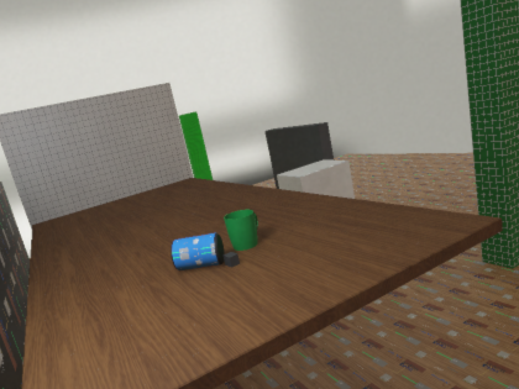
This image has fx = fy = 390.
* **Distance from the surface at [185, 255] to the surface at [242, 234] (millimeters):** 152mm
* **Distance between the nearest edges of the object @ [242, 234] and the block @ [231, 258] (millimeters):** 58mm
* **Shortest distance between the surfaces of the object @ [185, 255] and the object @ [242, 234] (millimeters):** 36mm
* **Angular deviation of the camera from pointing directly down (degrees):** 77°
